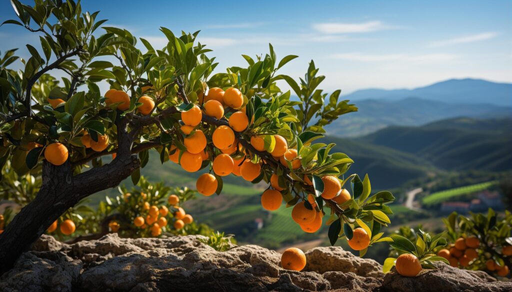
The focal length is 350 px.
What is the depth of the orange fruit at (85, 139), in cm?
207.0
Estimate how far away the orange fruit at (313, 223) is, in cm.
190.6
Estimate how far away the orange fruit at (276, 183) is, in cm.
197.7
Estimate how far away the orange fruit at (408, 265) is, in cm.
193.2
